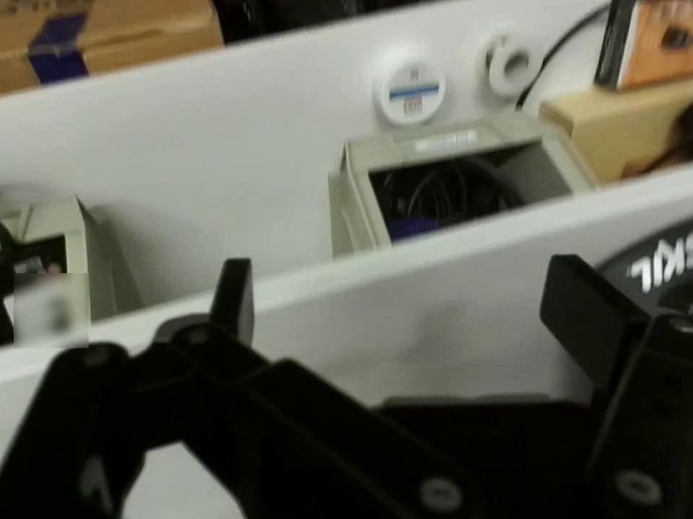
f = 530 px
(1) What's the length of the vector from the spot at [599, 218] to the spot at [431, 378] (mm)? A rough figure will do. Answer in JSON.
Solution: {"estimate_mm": 110}
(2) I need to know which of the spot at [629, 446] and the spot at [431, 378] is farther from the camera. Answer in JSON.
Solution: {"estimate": "spot at [431, 378]"}
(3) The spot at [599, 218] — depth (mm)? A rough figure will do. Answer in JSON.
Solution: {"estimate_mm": 237}
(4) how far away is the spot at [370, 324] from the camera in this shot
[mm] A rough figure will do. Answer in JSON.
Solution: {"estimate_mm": 237}
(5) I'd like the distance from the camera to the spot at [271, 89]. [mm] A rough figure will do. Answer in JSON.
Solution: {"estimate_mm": 483}
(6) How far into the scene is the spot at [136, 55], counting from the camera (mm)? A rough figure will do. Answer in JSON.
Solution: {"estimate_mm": 538}
